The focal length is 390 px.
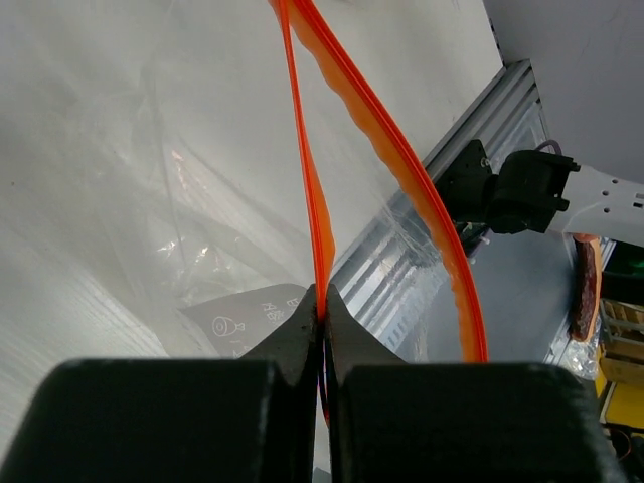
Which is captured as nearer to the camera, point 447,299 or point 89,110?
point 89,110

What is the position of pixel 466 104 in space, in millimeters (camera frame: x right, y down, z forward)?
(201, -201, 558)

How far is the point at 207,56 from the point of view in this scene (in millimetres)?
325

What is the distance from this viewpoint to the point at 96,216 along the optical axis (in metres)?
0.28

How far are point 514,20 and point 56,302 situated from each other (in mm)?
711

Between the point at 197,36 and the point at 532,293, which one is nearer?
the point at 197,36

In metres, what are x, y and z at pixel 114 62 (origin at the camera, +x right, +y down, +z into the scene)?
(-0.154, -0.133, 0.284)

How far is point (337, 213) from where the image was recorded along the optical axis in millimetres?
428

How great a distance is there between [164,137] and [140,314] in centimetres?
14.2

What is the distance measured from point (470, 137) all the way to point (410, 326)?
11.18 inches

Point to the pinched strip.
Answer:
[309, 181]

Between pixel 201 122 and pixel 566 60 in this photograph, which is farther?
pixel 566 60

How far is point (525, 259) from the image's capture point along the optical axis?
700mm

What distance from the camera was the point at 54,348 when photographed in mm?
276

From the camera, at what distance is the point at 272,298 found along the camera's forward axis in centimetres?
38.5

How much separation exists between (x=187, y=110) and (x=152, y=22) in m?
0.07

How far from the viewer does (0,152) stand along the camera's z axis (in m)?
0.25

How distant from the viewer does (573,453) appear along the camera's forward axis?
3.0cm
